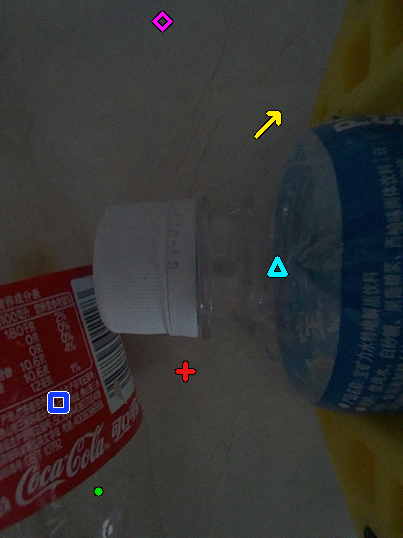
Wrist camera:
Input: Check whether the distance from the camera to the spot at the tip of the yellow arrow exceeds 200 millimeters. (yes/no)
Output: no
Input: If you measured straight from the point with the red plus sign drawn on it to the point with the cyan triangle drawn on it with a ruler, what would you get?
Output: 73 millimeters
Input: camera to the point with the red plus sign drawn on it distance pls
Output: 121 millimeters
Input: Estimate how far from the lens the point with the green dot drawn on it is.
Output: 76 millimeters
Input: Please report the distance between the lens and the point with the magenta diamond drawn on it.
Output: 112 millimeters
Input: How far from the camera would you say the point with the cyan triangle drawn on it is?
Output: 62 millimeters
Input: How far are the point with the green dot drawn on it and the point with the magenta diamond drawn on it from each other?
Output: 141 millimeters
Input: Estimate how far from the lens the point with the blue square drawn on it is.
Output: 68 millimeters
